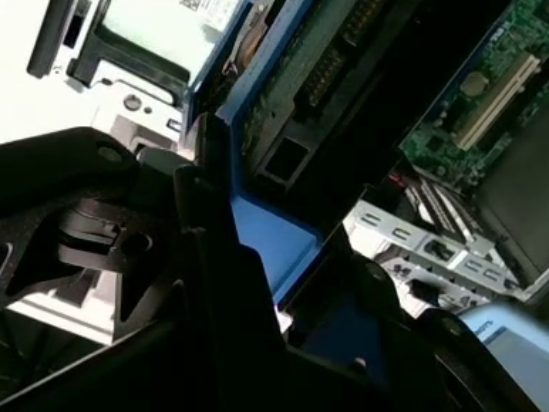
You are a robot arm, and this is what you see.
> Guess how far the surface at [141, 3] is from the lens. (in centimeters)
approx. 28.1 cm
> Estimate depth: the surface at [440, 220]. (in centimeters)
approx. 42.1 cm
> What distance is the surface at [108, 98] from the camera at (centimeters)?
approx. 29.0 cm
